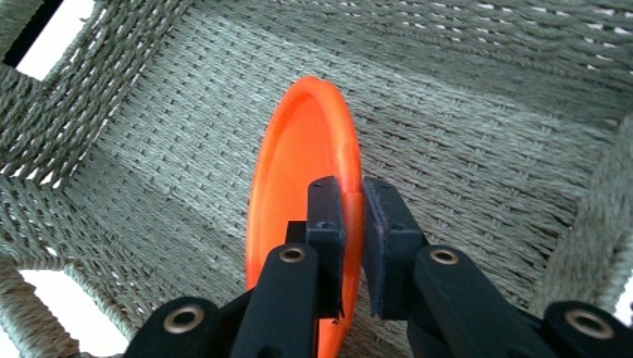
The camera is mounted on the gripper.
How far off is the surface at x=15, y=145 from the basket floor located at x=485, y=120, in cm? 35.7
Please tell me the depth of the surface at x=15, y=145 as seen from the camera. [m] 0.263
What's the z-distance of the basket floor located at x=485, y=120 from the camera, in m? 0.203
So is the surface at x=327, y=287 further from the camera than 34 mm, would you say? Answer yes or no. yes
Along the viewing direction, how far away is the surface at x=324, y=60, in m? 0.256
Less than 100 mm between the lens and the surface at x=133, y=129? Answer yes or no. no
